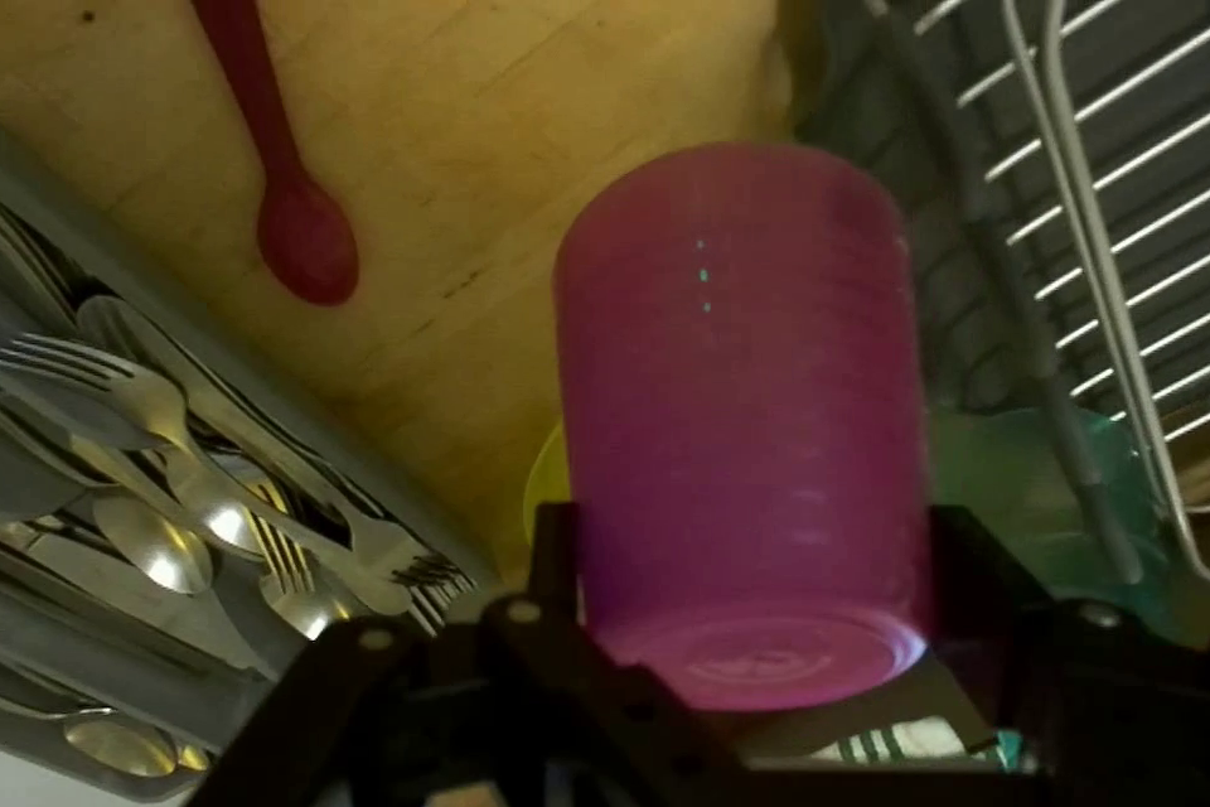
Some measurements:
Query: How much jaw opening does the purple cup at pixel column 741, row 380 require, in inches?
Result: 2.4 inches
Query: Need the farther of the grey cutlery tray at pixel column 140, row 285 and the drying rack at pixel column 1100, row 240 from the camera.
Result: the grey cutlery tray
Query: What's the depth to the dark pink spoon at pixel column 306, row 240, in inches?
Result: 12.9 inches
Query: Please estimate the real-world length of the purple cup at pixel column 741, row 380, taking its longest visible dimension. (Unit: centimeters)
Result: 9.6 centimeters
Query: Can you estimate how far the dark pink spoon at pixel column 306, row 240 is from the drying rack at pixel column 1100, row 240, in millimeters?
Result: 248 millimeters
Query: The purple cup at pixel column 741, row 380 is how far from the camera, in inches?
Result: 5.6 inches
